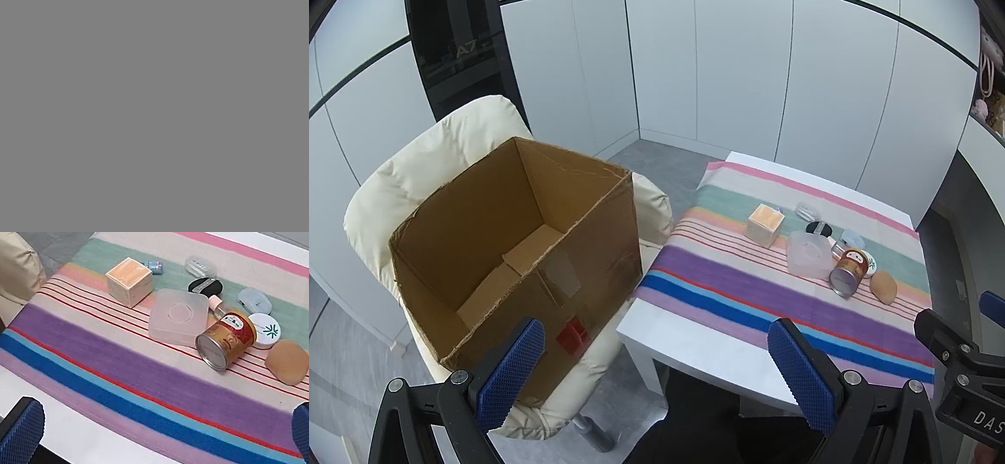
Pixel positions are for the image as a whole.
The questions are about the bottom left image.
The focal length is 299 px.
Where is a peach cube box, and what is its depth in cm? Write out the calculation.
Location: (129, 281)
Edge pixels: (112, 297), (145, 266)
Span in pixels = √((145 - 112)² + (297 - 266)²) = 45 px
Physical span ≈ 6.7 cm
Depth = focal length · physical span / span in pixels = 299 · 6.7 / 45 = 44.5 cm
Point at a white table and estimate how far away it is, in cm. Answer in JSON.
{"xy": [116, 447], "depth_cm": 31.6}
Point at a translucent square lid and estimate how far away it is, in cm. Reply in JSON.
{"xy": [178, 317], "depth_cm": 40.9}
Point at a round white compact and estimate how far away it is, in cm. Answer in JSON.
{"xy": [266, 330], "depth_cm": 41.0}
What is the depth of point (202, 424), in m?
0.337
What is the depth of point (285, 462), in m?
0.304
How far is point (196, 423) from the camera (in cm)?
33.8
